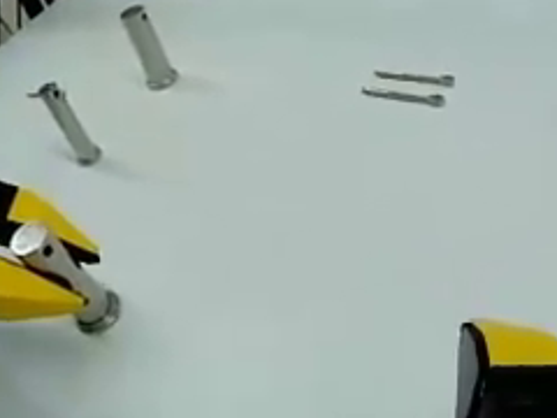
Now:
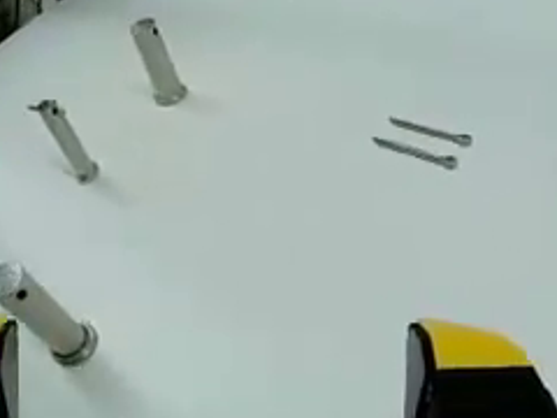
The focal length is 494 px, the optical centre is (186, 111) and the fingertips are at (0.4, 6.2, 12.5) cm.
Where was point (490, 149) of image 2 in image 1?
[473, 91]
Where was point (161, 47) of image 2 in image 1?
[150, 32]
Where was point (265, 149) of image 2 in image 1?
[260, 114]
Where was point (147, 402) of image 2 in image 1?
[175, 367]
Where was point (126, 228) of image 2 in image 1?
[136, 198]
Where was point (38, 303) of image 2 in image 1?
[62, 263]
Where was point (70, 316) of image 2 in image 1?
[94, 282]
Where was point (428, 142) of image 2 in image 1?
[413, 87]
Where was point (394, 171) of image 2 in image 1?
[382, 118]
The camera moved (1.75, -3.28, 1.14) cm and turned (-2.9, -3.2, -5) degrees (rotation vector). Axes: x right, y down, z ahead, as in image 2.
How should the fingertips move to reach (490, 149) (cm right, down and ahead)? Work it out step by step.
Match in image 1: (473, 91)
Lens distortion: too large to triangulate
Estimated depth ≈ 23.9 cm
Right of the camera ≈ 17.1 cm
Down from the camera ≈ 2.2 cm
From the fingertips = (right, down, depth) - fingertips = (17.1, 2.2, 23.9) - (0.4, 6.2, 12.5) = (16.7, -4.0, 11.4) cm
If I closed now, would that point be between the fingertips? no
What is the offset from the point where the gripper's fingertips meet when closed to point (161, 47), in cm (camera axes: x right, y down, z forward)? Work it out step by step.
Match in image 1: (150, 32)
Lens distortion: small
With the camera's turn undone = (150, 32) rotated by (2.9, 3.2, 5) degrees = (186, 5)
Shift in y = 5 - 47 = -42 px
Pixels from centre = 5 - 111 = -106 px
Depth = (focal length * move down - pixels from centre * move ahead) / shift = (494 * (-3.28) - (-106) * 1.14) / (-42) = (-1620.32 - (-120.84)) / (-42) = -1499.48 / (-42) = 35.7 cm
Right of the camera = (x - centre x) * depth / focal length = (161 - 186) * 35.7 / 494 = -1.8 cm
Down from the camera = (y - centre y) * depth / focal length = (47 - 111) * 35.7 / 494 = -4.6 cm
From the fingertips = (right, down, depth) - fingertips = (-1.8, -4.6, 35.7) - (0.4, 6.2, 12.5) = (-2.2, -10.8, 23.2) cm
If I closed now, would that point be between the fingertips? no
